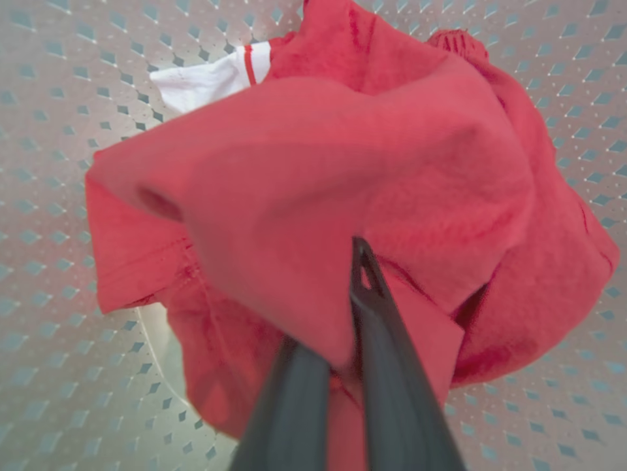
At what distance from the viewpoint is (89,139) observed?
0.17 meters

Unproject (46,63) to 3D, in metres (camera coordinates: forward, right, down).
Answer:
(0.131, -0.106, -0.068)

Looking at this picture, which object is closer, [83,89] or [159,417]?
[83,89]

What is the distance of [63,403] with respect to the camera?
0.15 metres

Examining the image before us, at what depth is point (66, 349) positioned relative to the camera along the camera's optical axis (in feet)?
0.52

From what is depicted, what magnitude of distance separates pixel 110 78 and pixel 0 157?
0.06 meters

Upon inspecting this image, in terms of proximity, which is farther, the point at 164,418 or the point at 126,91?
the point at 164,418

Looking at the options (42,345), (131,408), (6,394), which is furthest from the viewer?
(131,408)

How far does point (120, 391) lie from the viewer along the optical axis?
0.591ft

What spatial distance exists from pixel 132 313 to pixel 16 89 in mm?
127

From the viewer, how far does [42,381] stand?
14.2 centimetres

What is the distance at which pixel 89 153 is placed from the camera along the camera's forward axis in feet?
0.60

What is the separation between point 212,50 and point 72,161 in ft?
0.31

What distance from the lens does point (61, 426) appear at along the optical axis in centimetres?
14.2

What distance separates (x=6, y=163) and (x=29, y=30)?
0.186 ft

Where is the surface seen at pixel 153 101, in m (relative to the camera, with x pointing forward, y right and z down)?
(0.176, -0.085, -0.072)

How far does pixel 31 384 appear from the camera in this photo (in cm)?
13.8

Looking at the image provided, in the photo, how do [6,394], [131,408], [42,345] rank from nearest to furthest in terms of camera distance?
[6,394], [42,345], [131,408]

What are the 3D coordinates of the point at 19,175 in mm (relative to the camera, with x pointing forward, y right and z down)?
(149, -130, -26)

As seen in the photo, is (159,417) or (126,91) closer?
(126,91)

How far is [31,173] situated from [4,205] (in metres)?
0.02

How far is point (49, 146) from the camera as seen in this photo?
0.521 feet

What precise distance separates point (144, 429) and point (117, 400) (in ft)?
0.07
